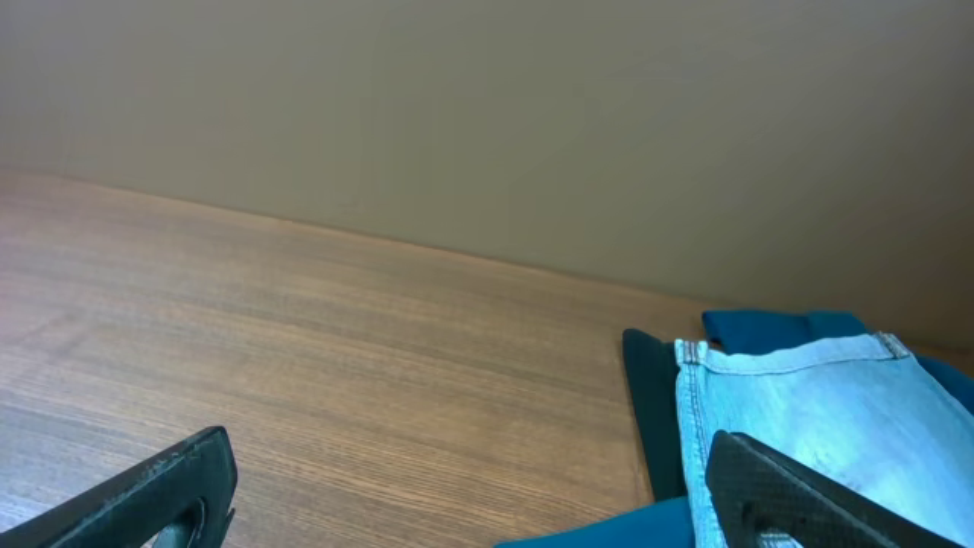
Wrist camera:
1. how far in front of the tool tip is the black garment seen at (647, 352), along the approach
Report lengths in mm. Roughly is fine. Just the number.
319
2. how far sideways is the black garment from the tool tip
Report lengths in mm. Roughly is fine.
right 153
